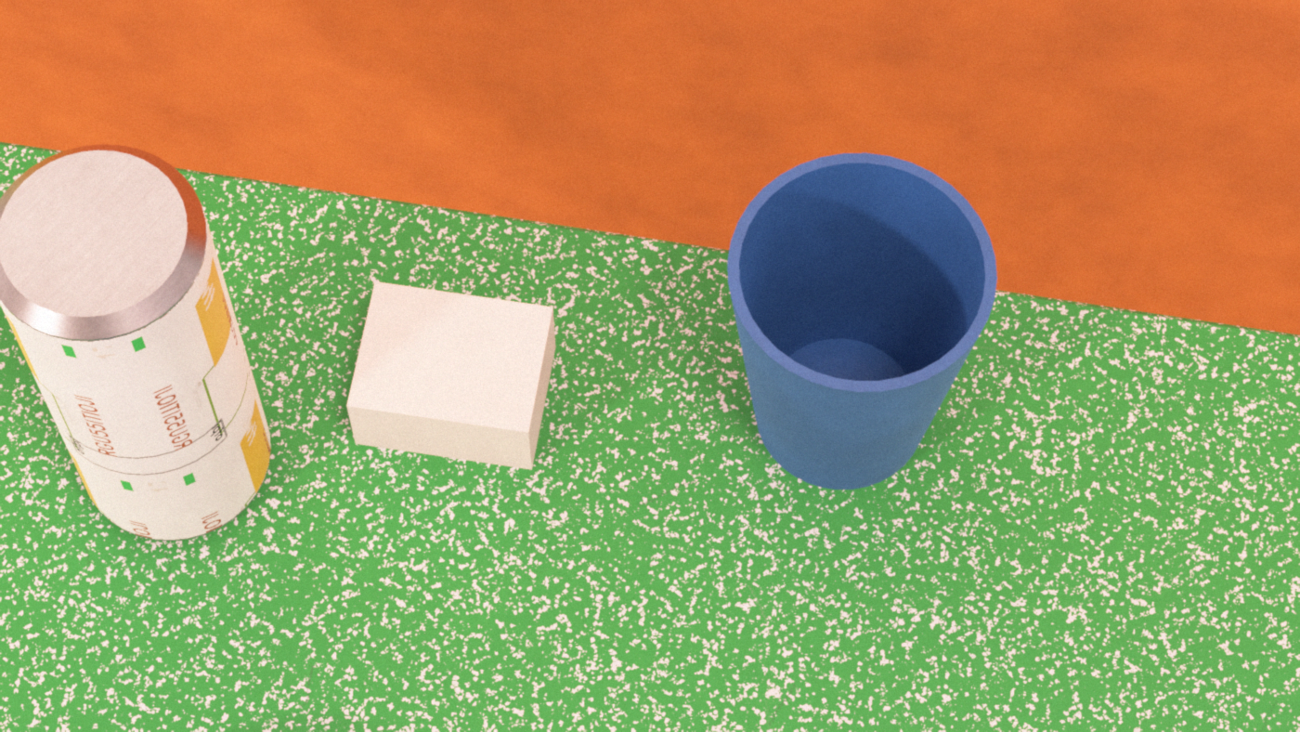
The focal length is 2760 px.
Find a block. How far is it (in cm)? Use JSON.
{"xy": [452, 375], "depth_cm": 76.0}
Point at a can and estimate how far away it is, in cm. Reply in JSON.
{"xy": [133, 339], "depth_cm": 65.3}
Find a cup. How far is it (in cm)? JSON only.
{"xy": [856, 311], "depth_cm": 77.7}
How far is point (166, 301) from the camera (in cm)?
65.1
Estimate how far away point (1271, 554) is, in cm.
76.5
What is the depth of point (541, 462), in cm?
77.7
